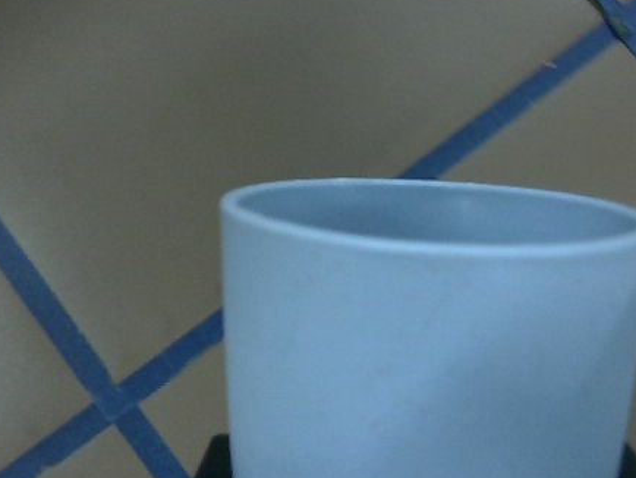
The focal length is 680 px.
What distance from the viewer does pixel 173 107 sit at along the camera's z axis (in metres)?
0.26

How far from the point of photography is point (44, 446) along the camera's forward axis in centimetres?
24.2

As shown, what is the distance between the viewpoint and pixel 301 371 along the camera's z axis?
4.31 inches

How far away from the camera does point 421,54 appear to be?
258 mm

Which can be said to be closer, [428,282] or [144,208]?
[428,282]

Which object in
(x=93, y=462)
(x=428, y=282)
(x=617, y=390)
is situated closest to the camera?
(x=428, y=282)

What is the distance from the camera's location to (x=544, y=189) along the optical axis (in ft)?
0.83

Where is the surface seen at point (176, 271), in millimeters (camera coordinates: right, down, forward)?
(-51, 12, 249)

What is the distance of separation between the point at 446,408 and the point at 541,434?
0.060 feet

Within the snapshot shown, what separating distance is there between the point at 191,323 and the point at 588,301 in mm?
163

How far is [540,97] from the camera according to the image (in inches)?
10.10

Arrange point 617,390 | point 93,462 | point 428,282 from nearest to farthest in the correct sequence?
1. point 428,282
2. point 617,390
3. point 93,462

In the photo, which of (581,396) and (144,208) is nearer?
(581,396)

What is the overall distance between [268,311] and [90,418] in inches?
6.09

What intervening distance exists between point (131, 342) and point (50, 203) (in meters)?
0.06

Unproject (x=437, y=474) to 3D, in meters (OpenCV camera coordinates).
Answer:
(0.019, 0.038, 0.110)

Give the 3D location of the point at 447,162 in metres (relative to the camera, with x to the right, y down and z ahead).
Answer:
(0.049, -0.029, 0.254)

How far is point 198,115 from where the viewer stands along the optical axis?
25.5 centimetres

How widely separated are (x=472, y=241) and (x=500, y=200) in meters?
0.02

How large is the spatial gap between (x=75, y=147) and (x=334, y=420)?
0.18 m

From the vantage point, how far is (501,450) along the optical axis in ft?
0.36

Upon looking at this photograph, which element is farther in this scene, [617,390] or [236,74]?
[236,74]

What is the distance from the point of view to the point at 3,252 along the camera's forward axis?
0.25m
